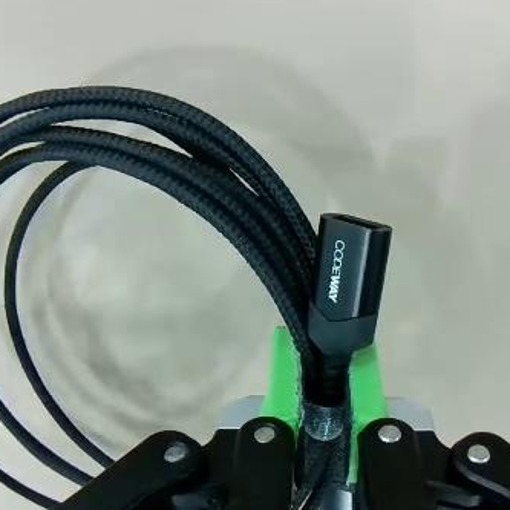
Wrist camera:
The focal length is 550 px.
**Question:** Tell me how far into the scene the black plug located at (346,274) sits, measured from the camera.
[1] 3 inches
[2] 5 inches
[3] 2 inches
[4] 1 inch
**Answer:** [2] 5 inches

